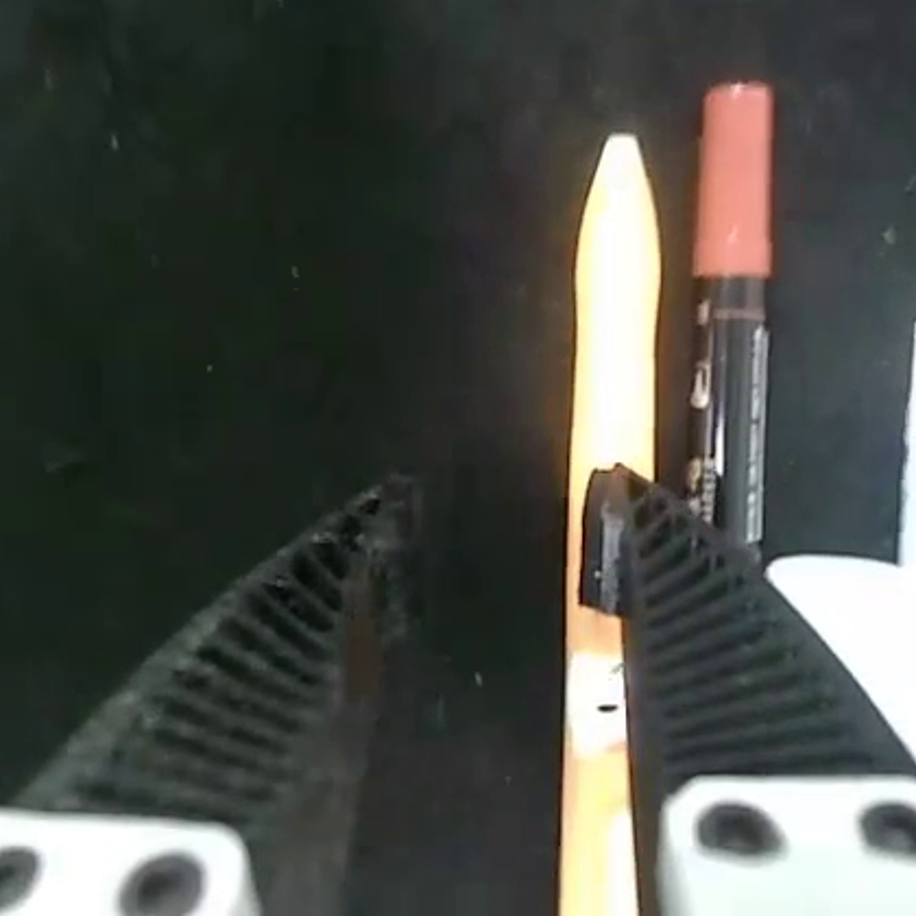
The object referred to as the orange-red cap is roughly 2.6 cm long.
The depth at the orange-red cap is 13.5 cm.
